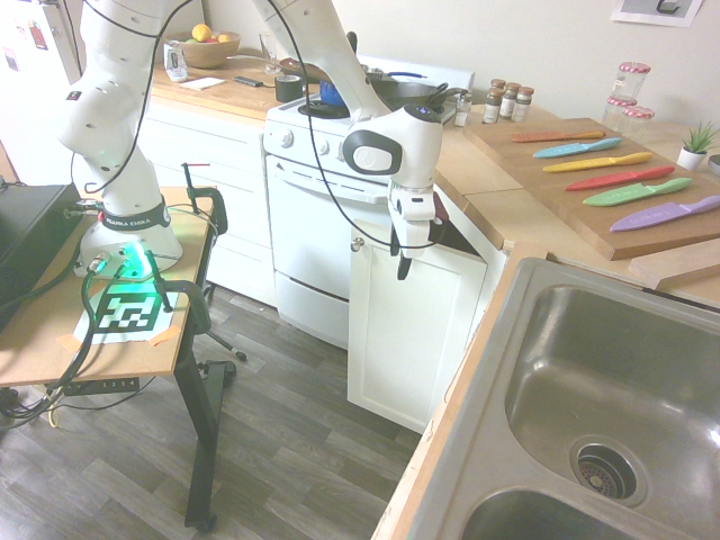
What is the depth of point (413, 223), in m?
0.818
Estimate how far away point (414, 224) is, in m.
0.818
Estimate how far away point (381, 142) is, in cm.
76.7
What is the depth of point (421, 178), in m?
0.813
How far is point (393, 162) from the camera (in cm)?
78.3
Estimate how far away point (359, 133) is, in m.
0.773
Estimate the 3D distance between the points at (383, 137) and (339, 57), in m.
0.161
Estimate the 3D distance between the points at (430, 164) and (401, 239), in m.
0.156
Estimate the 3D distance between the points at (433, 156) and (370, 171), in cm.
11.5
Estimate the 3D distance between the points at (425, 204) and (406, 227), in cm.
5.6
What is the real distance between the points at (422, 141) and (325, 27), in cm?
23.5
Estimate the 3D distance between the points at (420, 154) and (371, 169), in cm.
8.9
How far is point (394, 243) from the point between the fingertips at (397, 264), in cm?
4.9
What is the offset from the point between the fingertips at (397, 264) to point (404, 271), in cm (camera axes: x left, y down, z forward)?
-1.0, 1.5, -4.8
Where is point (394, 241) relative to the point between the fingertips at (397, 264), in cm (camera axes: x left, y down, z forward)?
0.7, -5.3, 0.3
